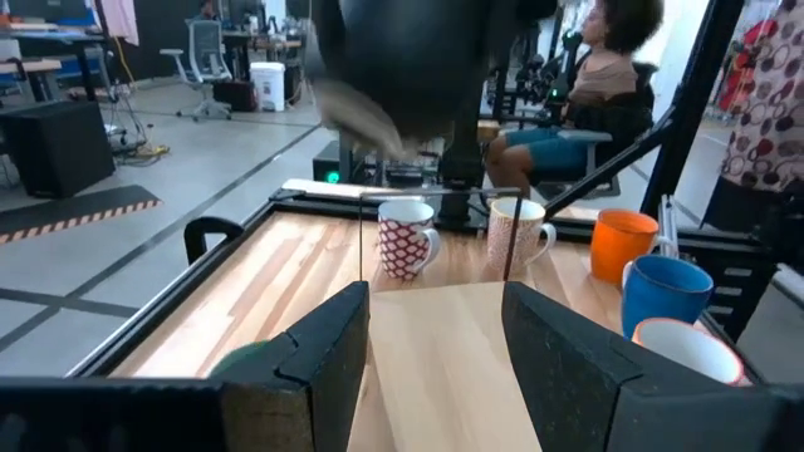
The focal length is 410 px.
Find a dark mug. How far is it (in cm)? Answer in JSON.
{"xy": [668, 288], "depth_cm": 46.6}
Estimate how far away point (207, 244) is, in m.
0.716
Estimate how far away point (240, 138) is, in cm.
460.0
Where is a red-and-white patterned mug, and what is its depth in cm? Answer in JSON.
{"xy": [408, 236], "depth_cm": 59.6}
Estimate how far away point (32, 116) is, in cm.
273.6
